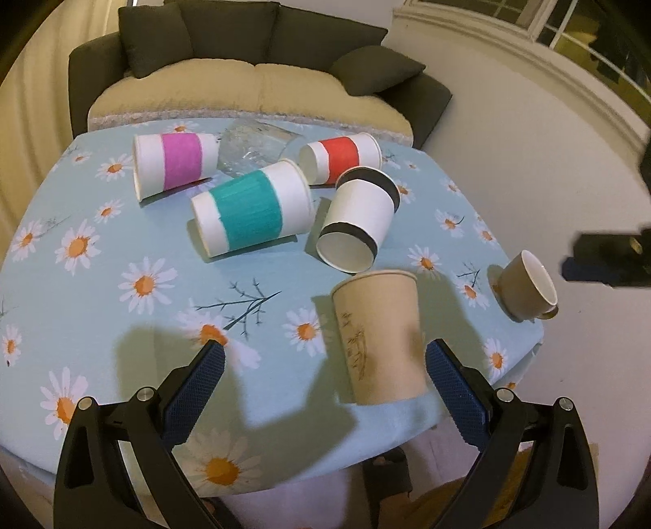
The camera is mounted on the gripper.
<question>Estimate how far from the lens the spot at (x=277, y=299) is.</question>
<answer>20.5 cm</answer>
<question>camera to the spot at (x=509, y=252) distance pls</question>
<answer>64.5 cm</answer>
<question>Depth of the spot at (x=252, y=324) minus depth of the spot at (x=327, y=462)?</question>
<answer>4.3 cm</answer>
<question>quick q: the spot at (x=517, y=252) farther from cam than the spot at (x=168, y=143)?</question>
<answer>yep</answer>
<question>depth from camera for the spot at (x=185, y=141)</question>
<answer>20.0 cm</answer>
